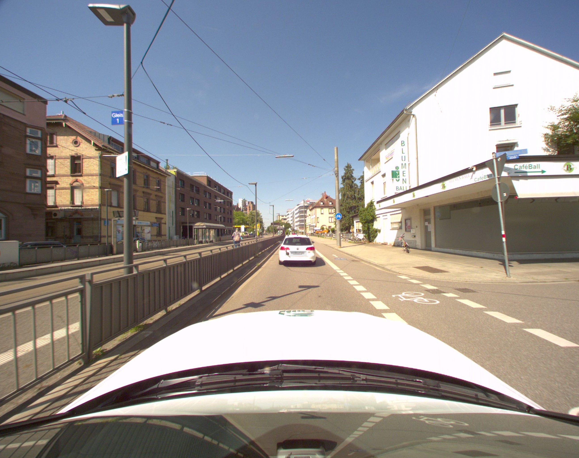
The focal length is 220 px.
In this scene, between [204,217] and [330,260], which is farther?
[204,217]

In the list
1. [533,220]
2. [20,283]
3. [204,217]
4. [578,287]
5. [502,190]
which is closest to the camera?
[578,287]

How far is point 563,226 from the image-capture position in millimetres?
9621

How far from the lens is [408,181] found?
1624cm

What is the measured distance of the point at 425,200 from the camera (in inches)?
509

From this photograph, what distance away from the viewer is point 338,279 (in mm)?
7130

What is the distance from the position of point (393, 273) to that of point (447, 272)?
5.71 ft

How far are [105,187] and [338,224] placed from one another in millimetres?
37848

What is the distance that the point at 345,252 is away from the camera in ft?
53.3

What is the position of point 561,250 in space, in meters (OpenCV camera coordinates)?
(11.77, 0.97, 9.53)

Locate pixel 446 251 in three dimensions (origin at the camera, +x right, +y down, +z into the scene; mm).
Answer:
(8727, 1321, 12357)

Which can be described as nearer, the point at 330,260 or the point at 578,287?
the point at 578,287

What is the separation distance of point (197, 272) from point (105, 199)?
30.7 metres

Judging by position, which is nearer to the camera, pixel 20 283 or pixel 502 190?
pixel 502 190

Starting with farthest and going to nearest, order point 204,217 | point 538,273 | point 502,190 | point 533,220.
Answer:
point 204,217, point 533,220, point 502,190, point 538,273

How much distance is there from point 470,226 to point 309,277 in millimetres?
8938

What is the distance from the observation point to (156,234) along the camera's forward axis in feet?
120

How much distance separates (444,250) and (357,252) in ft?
16.5

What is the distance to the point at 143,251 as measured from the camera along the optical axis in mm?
19412

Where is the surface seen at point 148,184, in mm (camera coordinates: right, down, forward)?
(-23445, -6847, 34983)

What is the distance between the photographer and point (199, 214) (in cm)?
5355

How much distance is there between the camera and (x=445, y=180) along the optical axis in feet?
30.2

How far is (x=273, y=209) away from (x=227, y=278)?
64.4 feet
